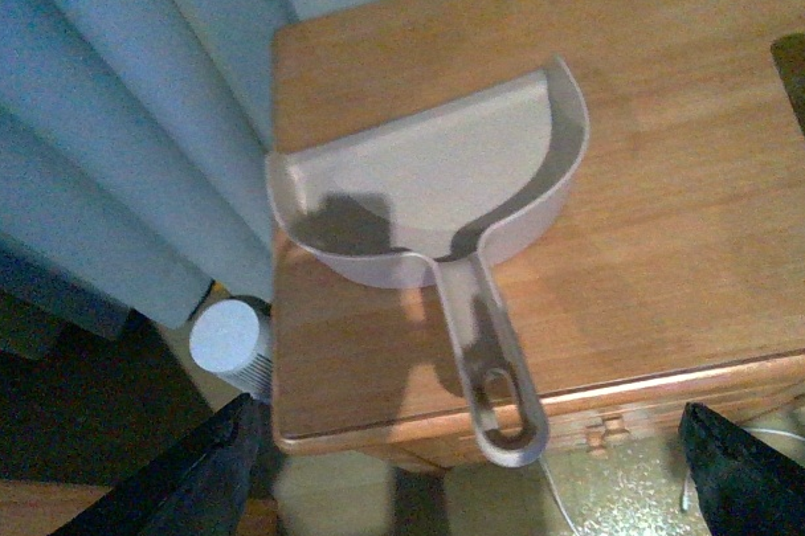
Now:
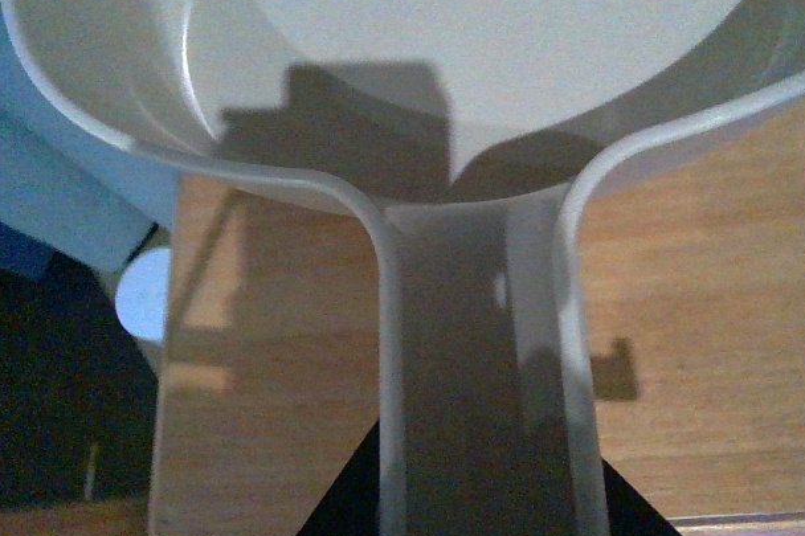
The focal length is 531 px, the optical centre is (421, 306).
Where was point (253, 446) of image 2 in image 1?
[330, 379]
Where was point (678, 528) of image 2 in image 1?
[562, 395]
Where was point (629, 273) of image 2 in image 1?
[531, 267]
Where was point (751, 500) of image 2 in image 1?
[598, 377]
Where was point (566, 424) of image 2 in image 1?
on the gripper
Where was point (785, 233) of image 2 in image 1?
[613, 239]
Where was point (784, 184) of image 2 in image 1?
[611, 214]
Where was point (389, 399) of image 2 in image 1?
moved
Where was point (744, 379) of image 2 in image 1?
[593, 316]
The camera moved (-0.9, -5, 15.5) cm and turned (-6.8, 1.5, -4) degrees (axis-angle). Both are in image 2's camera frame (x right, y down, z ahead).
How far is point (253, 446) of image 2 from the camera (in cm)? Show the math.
Same point in image 1: (330, 379)
Lens distortion: small
Without the rotation = (330, 379) rotated by (6.8, -1.5, 4) degrees = (314, 309)
Disparity in y = 309 − 446 = -137 px
Pixels from centre = 309 − 306 = 3 px
Depth = (focal length × move down − pixels from centre × move ahead) ÷ disparity = (531 × (-5) − 3 × 15.5) ÷ (-137) = (-2655 − 46.5) ÷ (-137) = -2701.5 ÷ (-137) = 19.7 cm
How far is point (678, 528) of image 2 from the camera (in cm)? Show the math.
Same point in image 1: (562, 395)
Lens distortion: small
Without the rotation = (562, 395) rotated by (6.8, -1.5, 4) degrees = (541, 340)
Disparity in y = 340 − 528 = -188 px
Pixels from centre = 340 − 306 = 34 px
Depth = (focal length × move down − pixels from centre × move ahead) ÷ disparity = (531 × (-5) − 34 × 15.5) ÷ (-188) = (-2655 − 527) ÷ (-188) = -3182 ÷ (-188) = 16.9 cm
